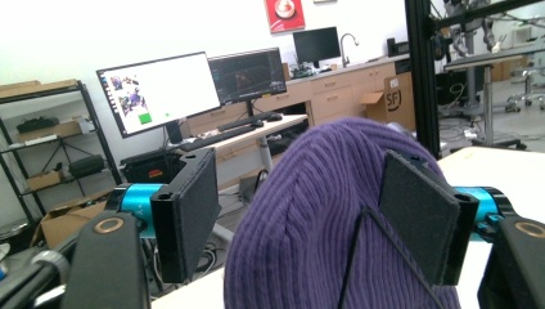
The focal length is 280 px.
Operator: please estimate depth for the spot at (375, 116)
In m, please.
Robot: It's 3.07 m away.
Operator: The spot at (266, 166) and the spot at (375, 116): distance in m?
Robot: About 1.60 m, straight-line.
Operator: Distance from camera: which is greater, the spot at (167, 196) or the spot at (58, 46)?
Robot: That's the spot at (58, 46).
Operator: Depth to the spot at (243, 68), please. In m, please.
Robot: I'd estimate 1.91 m.
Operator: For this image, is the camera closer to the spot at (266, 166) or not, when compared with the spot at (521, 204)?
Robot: no
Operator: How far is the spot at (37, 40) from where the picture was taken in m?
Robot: I'd estimate 2.33 m.
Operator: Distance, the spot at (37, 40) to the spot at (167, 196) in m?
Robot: Approximately 3.12 m.
